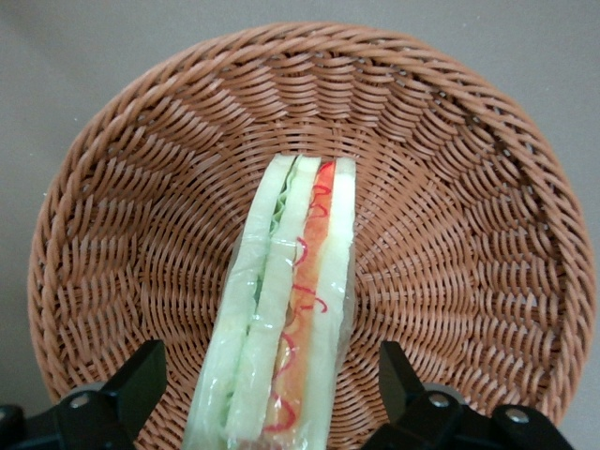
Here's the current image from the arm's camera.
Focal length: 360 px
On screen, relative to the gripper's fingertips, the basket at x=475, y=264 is higher.
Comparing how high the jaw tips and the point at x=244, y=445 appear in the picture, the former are higher.
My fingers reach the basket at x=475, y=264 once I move 4.8 inches right, 0.8 inches up and 2.7 inches forward.
